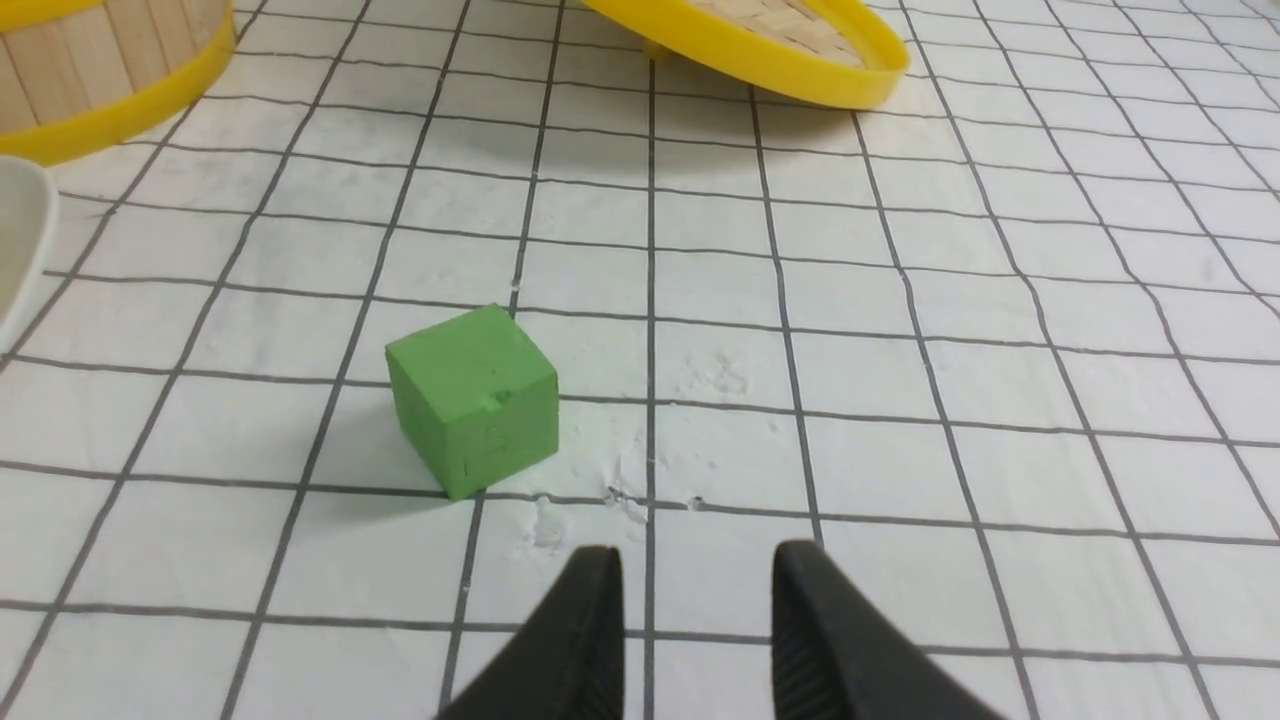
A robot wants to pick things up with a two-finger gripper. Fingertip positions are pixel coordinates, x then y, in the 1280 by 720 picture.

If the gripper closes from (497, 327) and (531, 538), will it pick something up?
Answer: Yes

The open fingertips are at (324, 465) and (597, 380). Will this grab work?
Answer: Yes

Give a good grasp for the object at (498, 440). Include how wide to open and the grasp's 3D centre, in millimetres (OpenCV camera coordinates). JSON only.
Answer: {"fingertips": [[361, 482], [565, 368]], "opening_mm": 70, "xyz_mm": [-54, 13, 261]}

